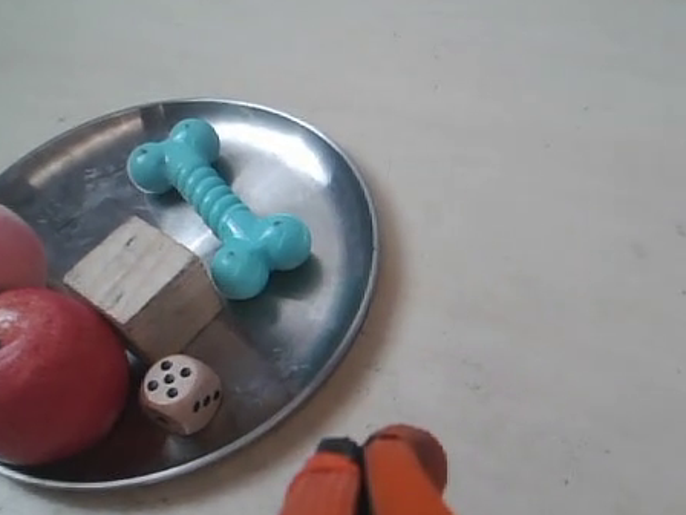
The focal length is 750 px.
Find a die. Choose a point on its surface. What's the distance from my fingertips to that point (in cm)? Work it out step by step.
Where the fingertips would meet: pixel (363, 493), depth ≈ 12.0 cm
Die: pixel (179, 388), depth ≈ 35.4 cm
Ahead = object depth − fingertip depth = 35.4 − 12.0 = 23.4 cm
Right of the fingertips ≈ -8.7 cm
Down from the fingertips ≈ 1.3 cm
Total distance = √(ahead² + right² + down²) = √(23.4² + (-8.7)² + 1.3²) = 25.0 cm
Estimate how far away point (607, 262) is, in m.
0.401
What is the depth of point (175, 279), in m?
0.368
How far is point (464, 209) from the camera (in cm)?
43.7
